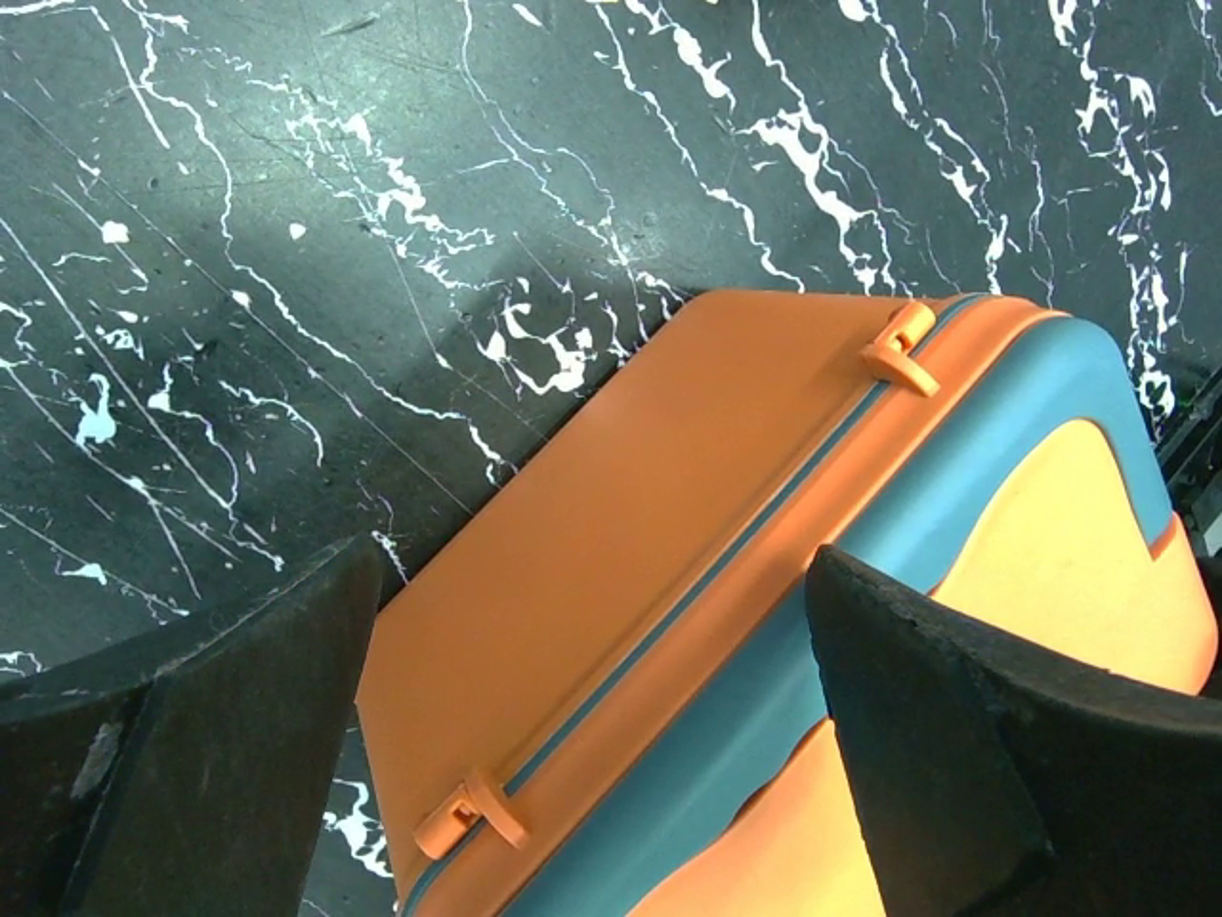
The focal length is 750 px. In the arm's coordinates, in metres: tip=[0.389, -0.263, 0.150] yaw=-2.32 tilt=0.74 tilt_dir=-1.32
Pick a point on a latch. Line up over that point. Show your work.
Latch: pixel (888, 354)
Where the gripper would land: (428, 428)
Error right in the image ≈ 0.076 m
Error up in the image ≈ 0.037 m
Image right, in the arm's axes = (cos(yaw), sin(yaw)) = (cos(-2.32), sin(-2.32)) = (-0.681, -0.732)
Image up, in the arm's axes = (-sin(yaw), cos(yaw)) = (0.732, -0.681)
Move = error right · image right + error up · image up = 0.076 · (-0.681, -0.732) + 0.037 · (0.732, -0.681) = (-0.025, -0.081) m
New position = tip + move = (0.389, -0.263) + (-0.025, -0.081) = (0.364, -0.344) m
Distance to move = √((-0.025)² + (-0.081)²) = 0.085 m
Already lined up (within 0.02 m)? 0.085 ≥ 0.02, so no
